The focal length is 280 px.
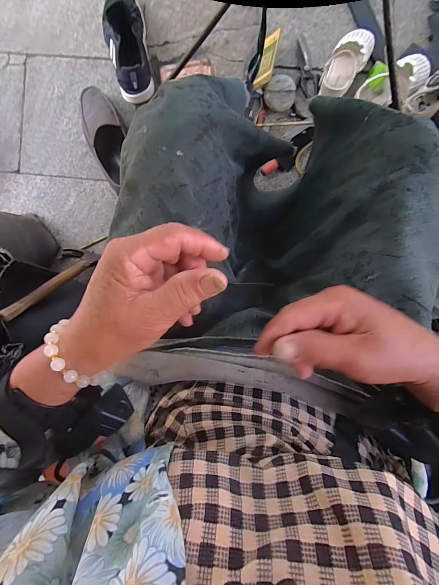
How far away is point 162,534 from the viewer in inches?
5.91

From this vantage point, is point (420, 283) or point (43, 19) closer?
point (420, 283)

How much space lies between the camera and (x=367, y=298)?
19.9 cm

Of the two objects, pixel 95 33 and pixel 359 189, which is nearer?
pixel 359 189

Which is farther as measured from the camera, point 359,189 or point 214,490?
point 359,189

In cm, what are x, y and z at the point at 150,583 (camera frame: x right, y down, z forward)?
(-3.3, 13.8, 13.5)

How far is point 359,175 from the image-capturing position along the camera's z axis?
303mm

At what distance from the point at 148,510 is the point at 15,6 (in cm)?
109.9

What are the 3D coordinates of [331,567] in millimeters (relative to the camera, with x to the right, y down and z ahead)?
(61, 150, 155)

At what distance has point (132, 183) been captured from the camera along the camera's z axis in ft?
0.934

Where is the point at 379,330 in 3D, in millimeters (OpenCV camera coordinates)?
(107, 25, 189)

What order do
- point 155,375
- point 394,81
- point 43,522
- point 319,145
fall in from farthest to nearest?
1. point 394,81
2. point 319,145
3. point 155,375
4. point 43,522

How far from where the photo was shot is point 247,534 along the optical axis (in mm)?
170

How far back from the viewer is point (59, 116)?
72.3cm

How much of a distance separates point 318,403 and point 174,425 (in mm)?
133

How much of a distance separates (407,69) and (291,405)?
76.3 cm

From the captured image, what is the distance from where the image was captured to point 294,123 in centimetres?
67.1

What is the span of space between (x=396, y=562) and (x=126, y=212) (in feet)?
1.063

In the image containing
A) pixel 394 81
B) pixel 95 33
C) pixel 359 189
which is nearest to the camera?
pixel 359 189

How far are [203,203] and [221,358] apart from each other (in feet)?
0.512

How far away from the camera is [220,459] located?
0.204m

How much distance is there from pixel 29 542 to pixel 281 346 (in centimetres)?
18.6

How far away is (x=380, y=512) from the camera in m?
0.165
